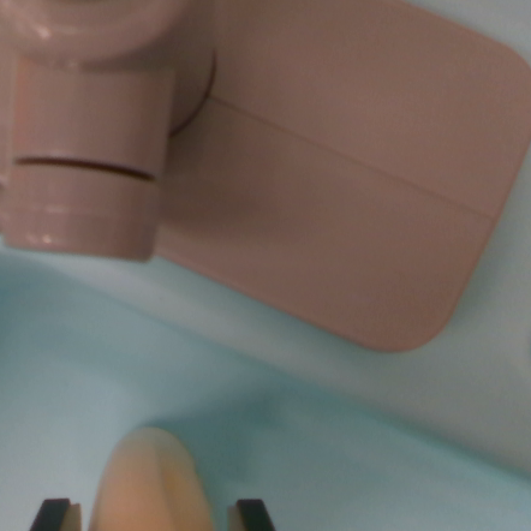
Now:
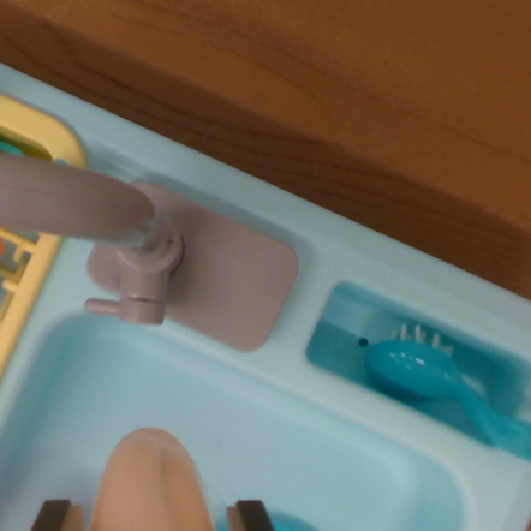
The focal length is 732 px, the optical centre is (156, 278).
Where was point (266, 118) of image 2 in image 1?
out of view
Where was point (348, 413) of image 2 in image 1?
out of view
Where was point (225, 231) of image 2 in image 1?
[332, 10]
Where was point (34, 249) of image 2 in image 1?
out of view
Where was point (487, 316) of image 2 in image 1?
out of view
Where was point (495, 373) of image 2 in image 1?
out of view
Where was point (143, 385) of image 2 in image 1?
[118, 419]
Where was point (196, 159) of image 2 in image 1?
out of view
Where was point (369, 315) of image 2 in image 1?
out of view
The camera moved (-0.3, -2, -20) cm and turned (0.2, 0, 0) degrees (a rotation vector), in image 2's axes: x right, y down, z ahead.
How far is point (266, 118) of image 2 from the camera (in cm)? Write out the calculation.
In image 1: out of view, so can't triangulate
Depth by eye ≈ 42.8 cm
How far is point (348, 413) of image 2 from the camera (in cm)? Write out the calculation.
In image 1: out of view, so can't triangulate
Depth by eye ≈ 32.0 cm
